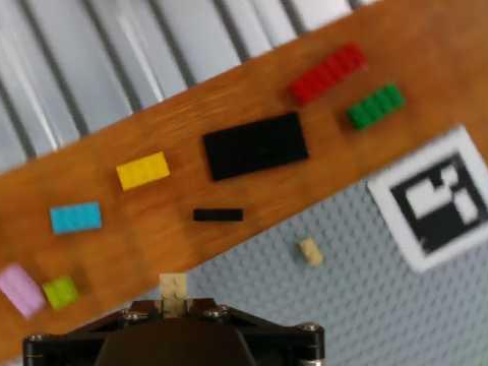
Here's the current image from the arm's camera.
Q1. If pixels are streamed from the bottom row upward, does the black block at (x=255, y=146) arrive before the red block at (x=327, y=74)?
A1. yes

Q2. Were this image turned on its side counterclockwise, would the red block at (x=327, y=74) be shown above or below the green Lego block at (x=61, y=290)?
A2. above

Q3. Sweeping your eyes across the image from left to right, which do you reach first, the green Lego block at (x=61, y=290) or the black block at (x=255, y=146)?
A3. the green Lego block

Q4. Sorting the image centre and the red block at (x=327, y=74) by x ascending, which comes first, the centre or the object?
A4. the centre

